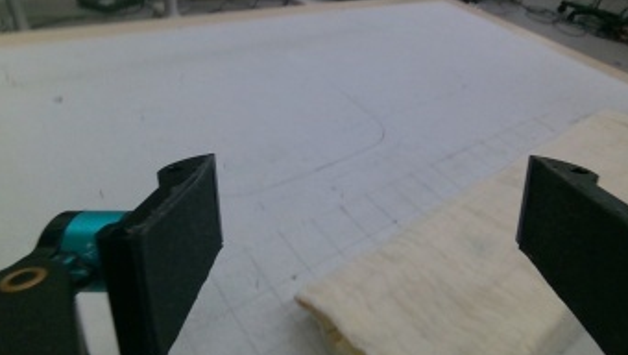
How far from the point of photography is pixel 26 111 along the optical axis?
25.6cm

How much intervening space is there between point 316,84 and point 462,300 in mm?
219

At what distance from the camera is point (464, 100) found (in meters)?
0.346

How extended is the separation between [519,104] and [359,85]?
0.496 ft

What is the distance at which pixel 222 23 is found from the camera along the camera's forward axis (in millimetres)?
402

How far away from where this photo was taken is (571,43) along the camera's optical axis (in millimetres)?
2539

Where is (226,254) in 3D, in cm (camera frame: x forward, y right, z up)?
(19.5, -4.2, -3.6)

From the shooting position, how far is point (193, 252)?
87 millimetres

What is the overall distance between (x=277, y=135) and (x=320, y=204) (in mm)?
67

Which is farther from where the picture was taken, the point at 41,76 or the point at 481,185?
the point at 41,76

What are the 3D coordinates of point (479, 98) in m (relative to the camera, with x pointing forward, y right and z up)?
(0.351, 0.149, 0.071)

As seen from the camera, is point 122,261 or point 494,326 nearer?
point 122,261

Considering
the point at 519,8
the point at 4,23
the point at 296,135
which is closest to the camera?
the point at 296,135

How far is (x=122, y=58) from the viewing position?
324 mm

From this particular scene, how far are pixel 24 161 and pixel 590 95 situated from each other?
47.4 centimetres

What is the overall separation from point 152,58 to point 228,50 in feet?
0.211

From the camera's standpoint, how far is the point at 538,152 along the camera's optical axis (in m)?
0.294

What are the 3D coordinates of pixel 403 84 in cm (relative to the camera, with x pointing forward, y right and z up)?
(35.4, 8.1, 8.4)

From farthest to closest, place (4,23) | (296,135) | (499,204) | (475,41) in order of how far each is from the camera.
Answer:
(4,23), (475,41), (296,135), (499,204)

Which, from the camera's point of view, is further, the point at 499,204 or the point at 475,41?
the point at 475,41

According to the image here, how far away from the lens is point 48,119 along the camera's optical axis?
25.3 cm

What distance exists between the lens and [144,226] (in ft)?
0.226

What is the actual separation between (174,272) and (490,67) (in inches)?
16.44
